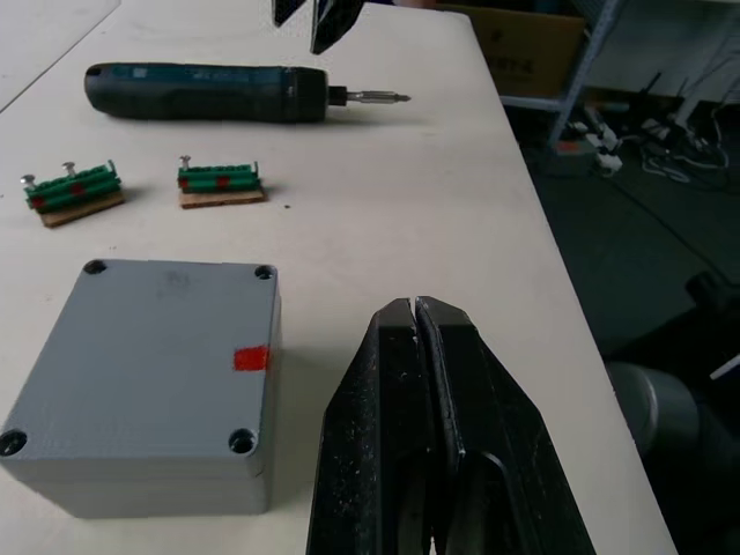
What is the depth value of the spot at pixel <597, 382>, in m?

0.220 meters

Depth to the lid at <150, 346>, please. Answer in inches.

5.8 inches

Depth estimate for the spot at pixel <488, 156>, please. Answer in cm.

34.8 centimeters

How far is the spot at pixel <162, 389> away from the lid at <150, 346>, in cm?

1.7 centimeters

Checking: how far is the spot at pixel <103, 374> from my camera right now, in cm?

13.9 centimeters

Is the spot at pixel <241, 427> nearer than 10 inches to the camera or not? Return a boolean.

True

